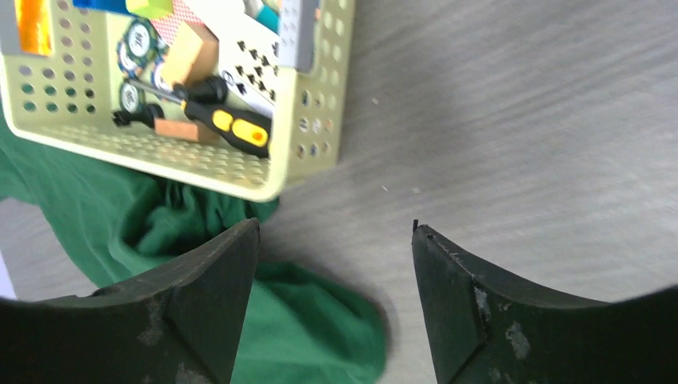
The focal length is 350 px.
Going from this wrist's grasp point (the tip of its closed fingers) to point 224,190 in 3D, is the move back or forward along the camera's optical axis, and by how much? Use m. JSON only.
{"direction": "forward", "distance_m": 0.034}

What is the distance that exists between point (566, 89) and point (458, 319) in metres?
0.15

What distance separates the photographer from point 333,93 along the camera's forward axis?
215 millimetres

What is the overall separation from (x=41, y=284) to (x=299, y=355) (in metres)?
0.49

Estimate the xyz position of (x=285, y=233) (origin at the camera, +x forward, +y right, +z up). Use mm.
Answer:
(278, -45, -32)

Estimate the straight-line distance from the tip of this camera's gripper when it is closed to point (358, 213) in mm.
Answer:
96

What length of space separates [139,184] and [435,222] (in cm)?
24.1

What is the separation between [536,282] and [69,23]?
426mm

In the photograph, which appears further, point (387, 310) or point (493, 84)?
point (387, 310)

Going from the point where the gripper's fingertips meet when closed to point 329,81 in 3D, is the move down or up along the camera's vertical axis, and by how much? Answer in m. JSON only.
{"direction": "up", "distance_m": 0.084}

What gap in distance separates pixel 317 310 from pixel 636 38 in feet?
0.76

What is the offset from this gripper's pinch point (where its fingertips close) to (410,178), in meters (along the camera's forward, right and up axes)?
(0.074, 0.048, 0.027)

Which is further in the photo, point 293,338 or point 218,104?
point 218,104

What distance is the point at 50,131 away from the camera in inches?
11.35

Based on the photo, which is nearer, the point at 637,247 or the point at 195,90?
the point at 637,247

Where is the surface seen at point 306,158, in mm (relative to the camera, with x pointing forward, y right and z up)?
(198, -20, 20)

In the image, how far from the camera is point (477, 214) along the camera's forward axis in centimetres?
20.8

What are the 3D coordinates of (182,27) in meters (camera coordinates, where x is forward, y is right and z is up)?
(0.257, -0.119, 0.124)

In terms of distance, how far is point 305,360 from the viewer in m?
0.23

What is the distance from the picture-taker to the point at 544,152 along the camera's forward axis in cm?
18.7

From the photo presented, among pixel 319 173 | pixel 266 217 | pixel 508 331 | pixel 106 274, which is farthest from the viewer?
pixel 106 274

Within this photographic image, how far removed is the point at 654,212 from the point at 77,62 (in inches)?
17.56

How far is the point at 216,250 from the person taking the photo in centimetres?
10.6

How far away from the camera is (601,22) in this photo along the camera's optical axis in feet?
0.55

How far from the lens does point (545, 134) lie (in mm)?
186

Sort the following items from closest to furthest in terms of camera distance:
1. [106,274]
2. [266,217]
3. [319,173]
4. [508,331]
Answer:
[508,331]
[319,173]
[266,217]
[106,274]

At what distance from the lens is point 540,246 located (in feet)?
0.64
